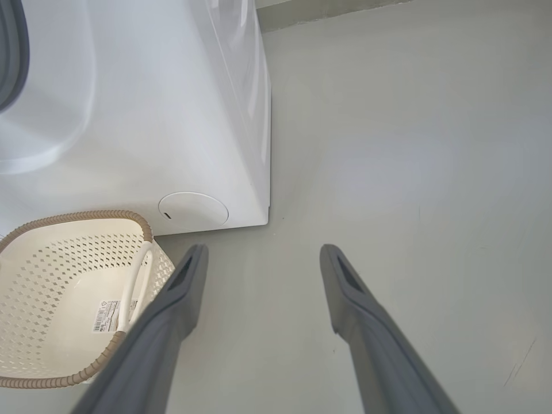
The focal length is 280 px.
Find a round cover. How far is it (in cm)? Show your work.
Location: (193, 209)
Edges: (161, 214), (226, 208)
Apparent size = √((226 - 161)² + (214 - 208)²) = 65 px
Real size ≈ 11.0 cm
Depth = focal length · real size / apparent size = 280 · 11.0 / 65 = 47.4 cm
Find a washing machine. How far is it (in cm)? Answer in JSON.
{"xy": [146, 115], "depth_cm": 29.6}
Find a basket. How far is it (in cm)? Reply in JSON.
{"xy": [60, 218], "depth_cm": 43.4}
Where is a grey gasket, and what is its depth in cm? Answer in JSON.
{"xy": [15, 69], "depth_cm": 27.3}
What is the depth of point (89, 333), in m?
0.463
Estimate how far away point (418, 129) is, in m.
0.534
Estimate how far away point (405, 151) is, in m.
0.512
